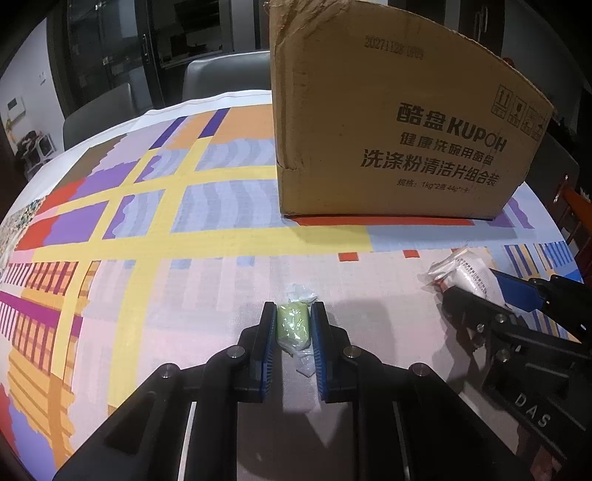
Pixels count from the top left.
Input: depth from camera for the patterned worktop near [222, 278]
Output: Approx. 14.3 cm.
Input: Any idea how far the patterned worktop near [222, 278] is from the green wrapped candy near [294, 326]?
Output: Approx. 6.0 cm.
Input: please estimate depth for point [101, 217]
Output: Approx. 18.5 cm.
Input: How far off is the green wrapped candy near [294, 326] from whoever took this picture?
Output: Approx. 11.2 cm.
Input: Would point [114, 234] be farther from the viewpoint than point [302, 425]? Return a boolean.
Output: True
